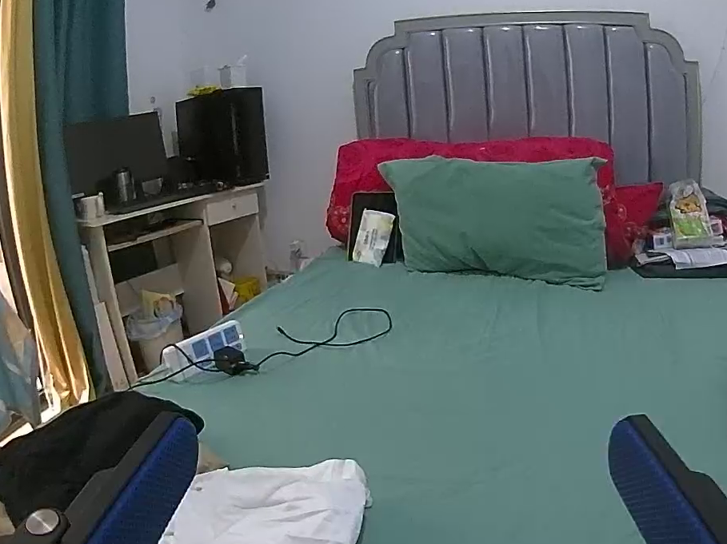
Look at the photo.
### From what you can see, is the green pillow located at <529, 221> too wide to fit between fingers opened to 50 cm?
No.

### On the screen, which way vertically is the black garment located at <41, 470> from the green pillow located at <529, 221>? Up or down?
down

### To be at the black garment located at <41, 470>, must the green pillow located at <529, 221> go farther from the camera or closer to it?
closer

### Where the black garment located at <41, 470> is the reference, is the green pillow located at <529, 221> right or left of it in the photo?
right

